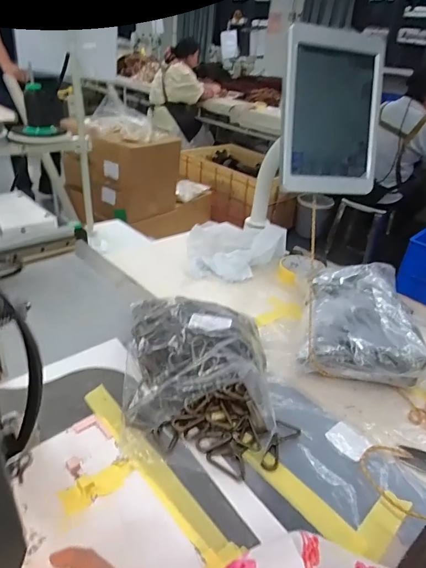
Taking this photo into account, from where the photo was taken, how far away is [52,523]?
323 millimetres

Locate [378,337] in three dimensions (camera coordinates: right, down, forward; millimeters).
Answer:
(206, 67, 493)

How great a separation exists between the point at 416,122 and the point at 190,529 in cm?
231.9

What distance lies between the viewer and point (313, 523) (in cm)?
34.6

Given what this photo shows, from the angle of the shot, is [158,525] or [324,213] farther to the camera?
[324,213]

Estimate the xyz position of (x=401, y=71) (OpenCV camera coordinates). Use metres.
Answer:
(1.070, -1.201, 2.240)

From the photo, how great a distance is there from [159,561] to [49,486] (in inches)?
4.46

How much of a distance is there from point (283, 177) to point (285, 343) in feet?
0.765

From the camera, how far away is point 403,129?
210.4cm

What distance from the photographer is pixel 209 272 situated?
2.383 ft

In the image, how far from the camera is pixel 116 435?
398 mm

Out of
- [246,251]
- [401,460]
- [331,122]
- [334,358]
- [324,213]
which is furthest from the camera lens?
[324,213]

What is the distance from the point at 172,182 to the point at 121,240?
1138 millimetres

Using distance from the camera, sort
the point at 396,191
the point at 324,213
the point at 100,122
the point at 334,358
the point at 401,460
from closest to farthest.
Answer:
the point at 401,460 → the point at 334,358 → the point at 100,122 → the point at 396,191 → the point at 324,213

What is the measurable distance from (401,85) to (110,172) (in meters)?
1.708

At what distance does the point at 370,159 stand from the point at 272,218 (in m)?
2.254

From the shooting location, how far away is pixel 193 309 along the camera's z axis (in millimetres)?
518

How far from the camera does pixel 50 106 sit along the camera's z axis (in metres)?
0.873

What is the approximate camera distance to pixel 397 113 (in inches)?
87.85

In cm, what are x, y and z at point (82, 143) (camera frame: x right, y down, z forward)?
(-30.9, -33.2, 93.7)

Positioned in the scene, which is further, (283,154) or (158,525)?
(283,154)

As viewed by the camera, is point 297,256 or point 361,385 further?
point 297,256

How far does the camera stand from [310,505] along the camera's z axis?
0.358 meters
